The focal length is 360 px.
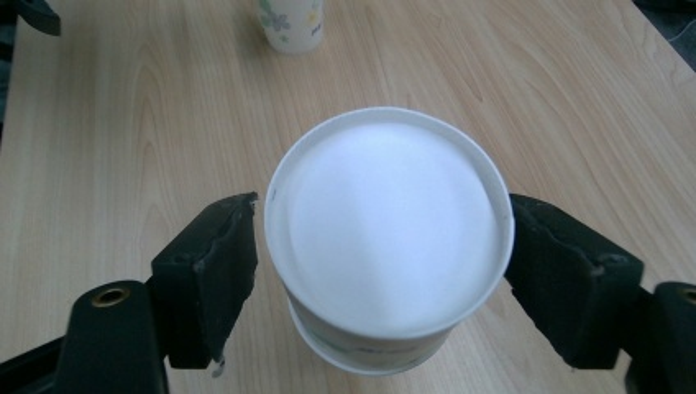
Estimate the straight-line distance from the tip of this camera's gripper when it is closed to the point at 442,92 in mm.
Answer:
232

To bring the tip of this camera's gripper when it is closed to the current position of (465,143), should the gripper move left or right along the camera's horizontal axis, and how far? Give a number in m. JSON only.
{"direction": "right", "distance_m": 0.021}

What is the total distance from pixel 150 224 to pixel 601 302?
282 mm

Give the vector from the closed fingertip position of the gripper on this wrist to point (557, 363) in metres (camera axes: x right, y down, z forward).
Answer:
(0.123, 0.096, 0.109)

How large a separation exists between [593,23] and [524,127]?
0.14 meters

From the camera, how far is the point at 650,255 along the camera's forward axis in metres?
0.25

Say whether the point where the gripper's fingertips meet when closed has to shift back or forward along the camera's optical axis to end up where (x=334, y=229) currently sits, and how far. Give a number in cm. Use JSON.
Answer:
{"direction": "back", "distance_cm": 1.9}

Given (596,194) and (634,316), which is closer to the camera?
(634,316)

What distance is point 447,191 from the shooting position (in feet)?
0.32

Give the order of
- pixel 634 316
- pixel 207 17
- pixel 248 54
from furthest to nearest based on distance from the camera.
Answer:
pixel 207 17 → pixel 248 54 → pixel 634 316

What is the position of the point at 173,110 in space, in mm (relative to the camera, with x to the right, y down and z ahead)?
(-151, -76, 310)

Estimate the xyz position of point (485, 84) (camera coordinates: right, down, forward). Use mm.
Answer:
(121, -99, 310)

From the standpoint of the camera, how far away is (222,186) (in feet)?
0.92

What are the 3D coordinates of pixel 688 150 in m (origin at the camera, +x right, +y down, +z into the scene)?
(0.268, -0.037, 0.277)

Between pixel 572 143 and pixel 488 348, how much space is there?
0.577 feet

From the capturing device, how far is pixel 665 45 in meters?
0.32

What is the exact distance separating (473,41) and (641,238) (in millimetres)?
212

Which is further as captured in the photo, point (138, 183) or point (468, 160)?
point (138, 183)

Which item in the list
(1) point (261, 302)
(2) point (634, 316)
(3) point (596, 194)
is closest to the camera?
(2) point (634, 316)

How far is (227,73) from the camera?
325mm

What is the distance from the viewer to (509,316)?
0.767ft

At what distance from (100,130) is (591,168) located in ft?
1.33

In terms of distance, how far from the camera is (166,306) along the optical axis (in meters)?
0.07

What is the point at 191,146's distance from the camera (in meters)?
0.29

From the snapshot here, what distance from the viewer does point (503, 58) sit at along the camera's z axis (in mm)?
322

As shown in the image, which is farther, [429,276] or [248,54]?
[248,54]

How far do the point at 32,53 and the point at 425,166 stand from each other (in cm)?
42.7
